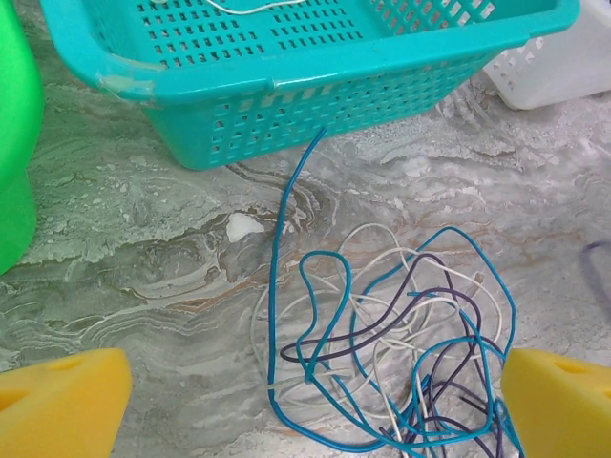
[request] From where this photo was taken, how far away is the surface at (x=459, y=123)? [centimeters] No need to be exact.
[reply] 30 cm
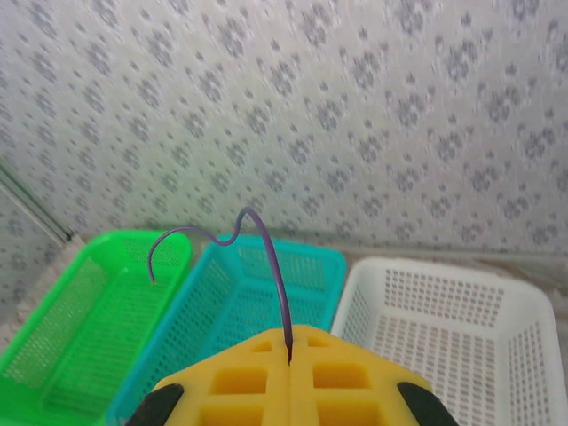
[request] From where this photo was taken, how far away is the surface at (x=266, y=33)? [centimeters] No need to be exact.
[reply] 45 cm
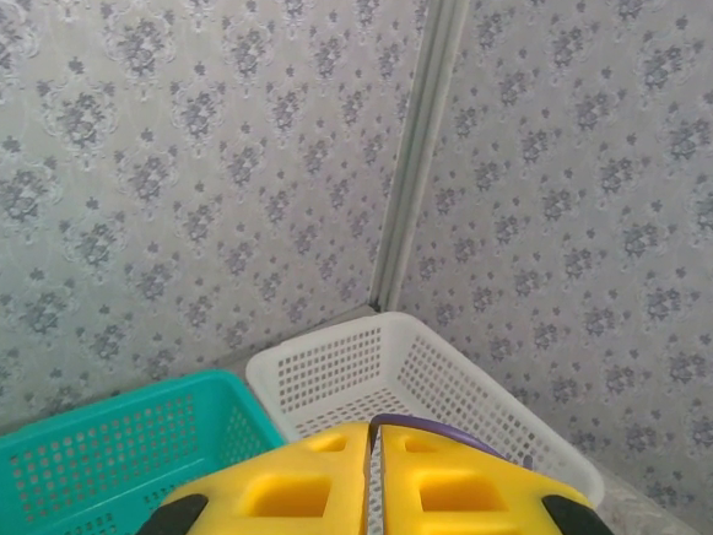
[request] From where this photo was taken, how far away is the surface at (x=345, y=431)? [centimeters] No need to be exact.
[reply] 8 cm
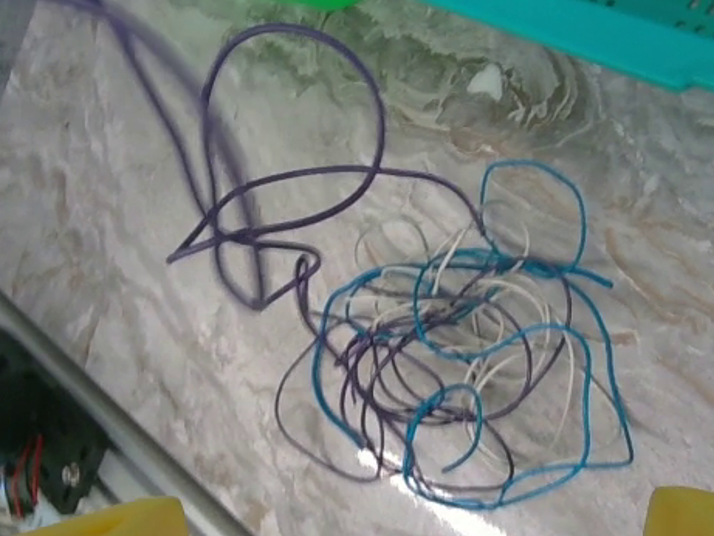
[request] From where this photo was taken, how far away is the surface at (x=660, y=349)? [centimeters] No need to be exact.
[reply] 25 cm
